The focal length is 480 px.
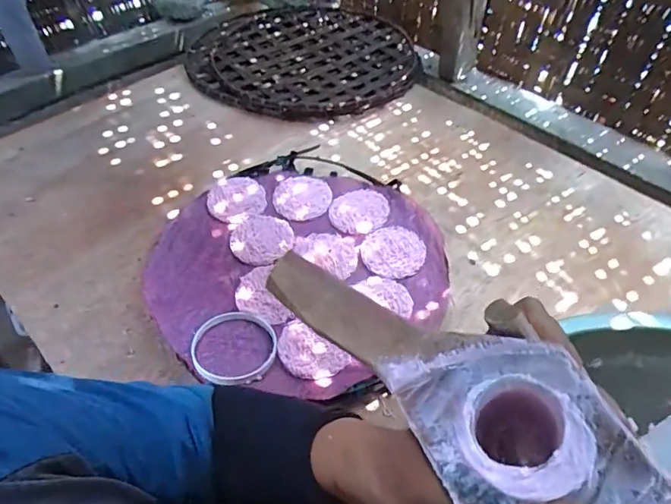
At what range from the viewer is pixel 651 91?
2.497 ft

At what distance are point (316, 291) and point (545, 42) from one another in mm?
795

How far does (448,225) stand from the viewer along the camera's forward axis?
66.0 centimetres

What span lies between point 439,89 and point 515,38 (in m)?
0.159

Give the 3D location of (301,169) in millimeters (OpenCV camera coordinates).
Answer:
(-49, -120, 704)

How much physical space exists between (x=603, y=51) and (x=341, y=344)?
794 millimetres

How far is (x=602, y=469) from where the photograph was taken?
0.173 meters

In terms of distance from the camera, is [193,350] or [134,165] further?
[134,165]

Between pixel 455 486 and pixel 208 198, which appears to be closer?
pixel 455 486

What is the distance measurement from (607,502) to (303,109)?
691mm

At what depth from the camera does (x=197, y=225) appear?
24.70 inches

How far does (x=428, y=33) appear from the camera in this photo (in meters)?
1.017

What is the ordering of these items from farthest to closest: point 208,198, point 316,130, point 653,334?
point 316,130
point 208,198
point 653,334

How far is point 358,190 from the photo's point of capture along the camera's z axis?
0.670 metres

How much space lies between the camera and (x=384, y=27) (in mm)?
939

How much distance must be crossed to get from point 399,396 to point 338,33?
2.833 ft

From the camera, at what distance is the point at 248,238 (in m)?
0.611

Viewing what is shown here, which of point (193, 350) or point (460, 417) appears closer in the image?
point (460, 417)

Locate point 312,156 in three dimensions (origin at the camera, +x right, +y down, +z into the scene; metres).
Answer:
(-0.034, -0.138, 0.703)

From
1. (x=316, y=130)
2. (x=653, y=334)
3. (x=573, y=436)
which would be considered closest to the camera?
(x=573, y=436)

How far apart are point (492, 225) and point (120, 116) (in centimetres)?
59.0

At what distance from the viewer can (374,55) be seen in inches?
34.80

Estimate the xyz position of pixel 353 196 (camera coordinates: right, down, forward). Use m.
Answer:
(0.024, -0.076, 0.663)
